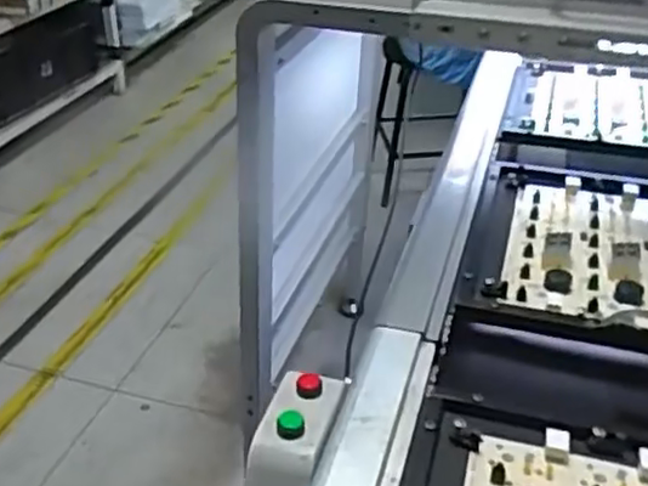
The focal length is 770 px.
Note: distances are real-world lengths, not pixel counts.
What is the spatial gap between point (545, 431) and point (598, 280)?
7.93 inches

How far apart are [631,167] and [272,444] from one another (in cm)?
59.9

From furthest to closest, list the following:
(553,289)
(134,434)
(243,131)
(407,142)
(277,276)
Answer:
(407,142) > (134,434) > (277,276) > (243,131) > (553,289)

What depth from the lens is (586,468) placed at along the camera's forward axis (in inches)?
18.77

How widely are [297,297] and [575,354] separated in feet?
2.026

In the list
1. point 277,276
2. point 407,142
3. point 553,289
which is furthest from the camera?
point 407,142

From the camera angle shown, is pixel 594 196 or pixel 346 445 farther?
pixel 594 196

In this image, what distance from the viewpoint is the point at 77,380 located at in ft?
5.311

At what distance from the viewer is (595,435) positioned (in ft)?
1.605

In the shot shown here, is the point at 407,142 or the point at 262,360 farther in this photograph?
the point at 407,142

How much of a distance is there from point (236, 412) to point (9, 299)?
30.39 inches

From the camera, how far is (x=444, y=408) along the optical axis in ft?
1.689

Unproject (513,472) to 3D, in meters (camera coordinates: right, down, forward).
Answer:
(0.112, 0.137, 0.471)

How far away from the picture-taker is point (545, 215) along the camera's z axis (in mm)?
766

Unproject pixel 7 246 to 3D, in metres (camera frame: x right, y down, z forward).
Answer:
(-0.887, 0.009, 2.099)

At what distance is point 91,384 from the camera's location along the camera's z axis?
1.615m

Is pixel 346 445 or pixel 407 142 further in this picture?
pixel 407 142

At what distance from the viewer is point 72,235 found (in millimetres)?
2146

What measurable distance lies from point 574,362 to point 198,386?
0.996 meters

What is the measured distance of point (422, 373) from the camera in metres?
0.543

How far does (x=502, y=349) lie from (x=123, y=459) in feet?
3.171

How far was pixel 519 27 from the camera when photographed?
82.3cm

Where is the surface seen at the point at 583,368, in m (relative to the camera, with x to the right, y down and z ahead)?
(0.243, 0.119, 0.751)
